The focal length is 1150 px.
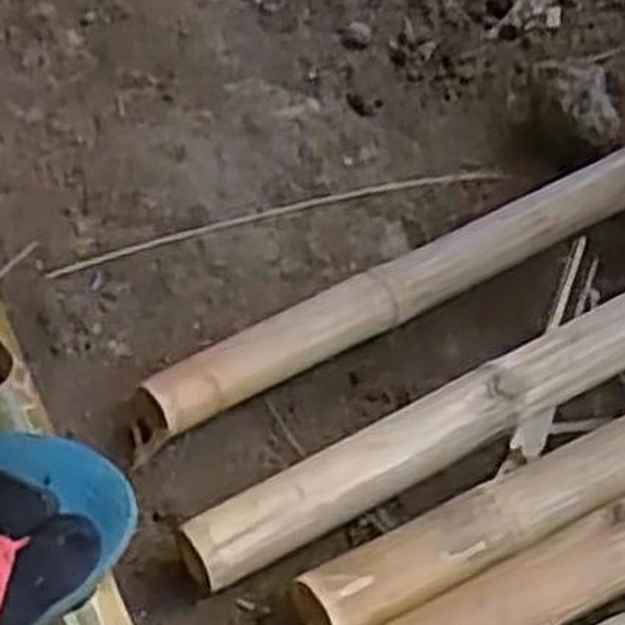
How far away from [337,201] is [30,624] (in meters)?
0.507

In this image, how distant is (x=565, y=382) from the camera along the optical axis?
2.529 ft

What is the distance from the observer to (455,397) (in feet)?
2.413

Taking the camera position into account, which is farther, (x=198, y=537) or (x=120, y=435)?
(x=120, y=435)

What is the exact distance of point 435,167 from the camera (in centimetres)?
102.6

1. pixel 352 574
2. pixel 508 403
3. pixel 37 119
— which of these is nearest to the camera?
pixel 352 574

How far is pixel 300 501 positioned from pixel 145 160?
0.382 metres

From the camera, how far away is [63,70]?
1.021 meters

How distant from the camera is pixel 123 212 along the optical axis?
0.898 metres

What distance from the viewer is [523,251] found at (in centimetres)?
89.9

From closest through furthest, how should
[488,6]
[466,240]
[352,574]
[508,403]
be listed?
[352,574], [508,403], [466,240], [488,6]

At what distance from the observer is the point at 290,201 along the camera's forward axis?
95.0 centimetres

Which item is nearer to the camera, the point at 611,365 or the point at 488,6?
the point at 611,365

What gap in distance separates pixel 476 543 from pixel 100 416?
0.260 m

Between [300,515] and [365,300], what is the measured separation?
194 millimetres

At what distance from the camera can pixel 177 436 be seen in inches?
29.24

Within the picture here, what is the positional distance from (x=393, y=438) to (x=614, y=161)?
0.385 meters

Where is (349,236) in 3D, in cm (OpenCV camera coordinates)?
(2.9, -6.0, 93.2)

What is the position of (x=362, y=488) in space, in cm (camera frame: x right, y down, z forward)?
(3.0, 10.7, 69.2)

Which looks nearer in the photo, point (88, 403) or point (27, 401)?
point (27, 401)

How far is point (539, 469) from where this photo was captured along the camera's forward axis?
706 mm

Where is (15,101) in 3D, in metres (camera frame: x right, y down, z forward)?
(-0.250, -0.176, 0.992)

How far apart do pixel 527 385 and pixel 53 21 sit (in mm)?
579
